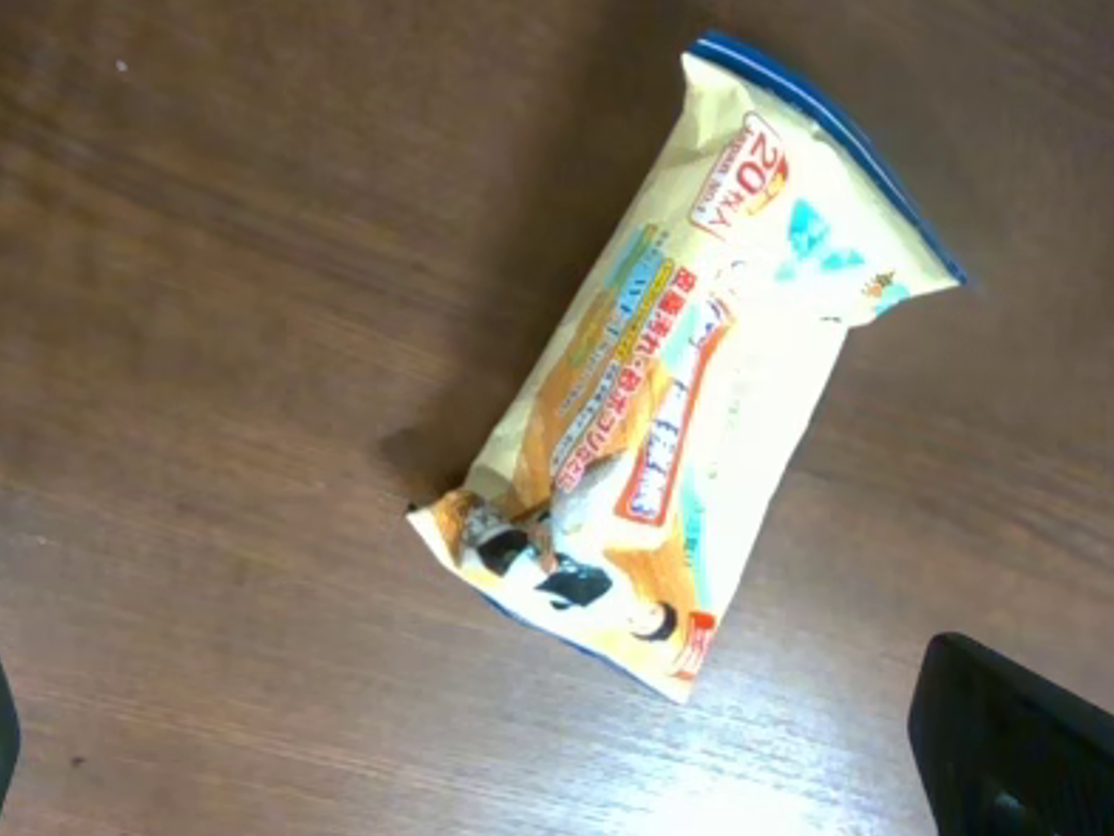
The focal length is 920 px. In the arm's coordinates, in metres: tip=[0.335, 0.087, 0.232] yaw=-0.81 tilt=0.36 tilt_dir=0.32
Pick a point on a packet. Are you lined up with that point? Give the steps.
Packet: pixel (772, 247)
Going straight down, the gripper lands at: (363, 370)
Gap right in the picture ≈ 0.134 m
Gap up in the picture ≈ 0.045 m
Picture right, in the arm's axes = (cos(yaw), sin(yaw)) = (cos(-0.81), sin(-0.81)) = (0.689, -0.724)
Picture up, in the arm's axes = (-sin(yaw), cos(yaw)) = (0.724, 0.689)
Move = gap right · picture right + gap up · picture up = 0.134 · (0.689, -0.724) + 0.045 · (0.724, 0.689) = (0.125, -0.066) m
Goal = tip + move = (0.335, 0.087) + (0.125, -0.066) = (0.460, 0.021) m
Length of the move = √(0.125² + (-0.066)²) = 0.141 m
Lined up (within 0.02 m)? 0.141 ≥ 0.02, so no
